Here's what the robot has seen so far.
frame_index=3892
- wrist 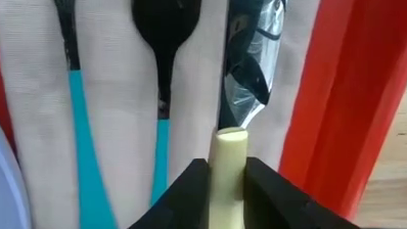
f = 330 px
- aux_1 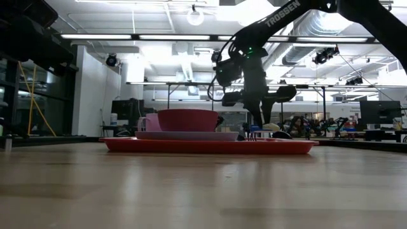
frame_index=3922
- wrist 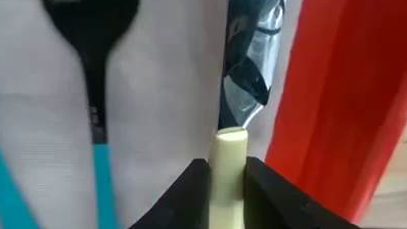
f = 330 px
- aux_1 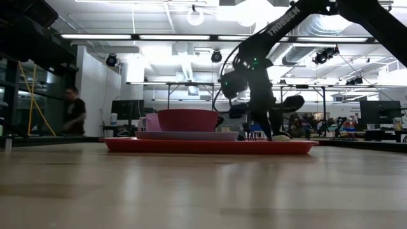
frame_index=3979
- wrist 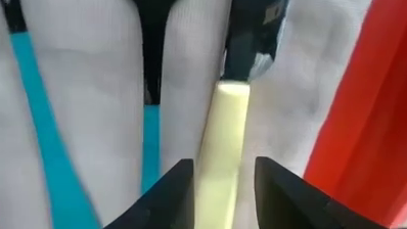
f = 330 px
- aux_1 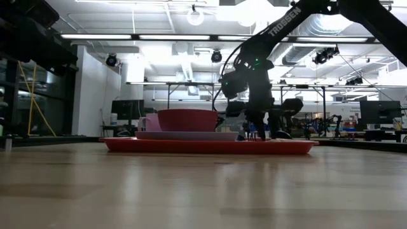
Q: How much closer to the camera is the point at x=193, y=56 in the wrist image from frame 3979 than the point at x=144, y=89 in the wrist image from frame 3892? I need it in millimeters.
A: 38 mm.
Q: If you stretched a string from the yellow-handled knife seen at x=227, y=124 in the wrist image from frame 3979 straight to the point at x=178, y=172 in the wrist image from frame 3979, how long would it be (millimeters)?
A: 23 mm.
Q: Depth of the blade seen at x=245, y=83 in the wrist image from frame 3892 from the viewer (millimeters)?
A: 136 mm.
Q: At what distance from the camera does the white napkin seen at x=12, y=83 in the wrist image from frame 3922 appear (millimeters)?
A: 95 mm.
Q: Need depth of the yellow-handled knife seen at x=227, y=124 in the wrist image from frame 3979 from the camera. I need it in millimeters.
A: 103 mm.
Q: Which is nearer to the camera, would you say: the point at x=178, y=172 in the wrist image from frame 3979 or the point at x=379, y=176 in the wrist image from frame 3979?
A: The point at x=178, y=172 in the wrist image from frame 3979.
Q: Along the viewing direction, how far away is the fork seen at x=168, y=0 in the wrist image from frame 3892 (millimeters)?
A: 125 mm.
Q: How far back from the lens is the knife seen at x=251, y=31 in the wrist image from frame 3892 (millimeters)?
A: 130 mm.
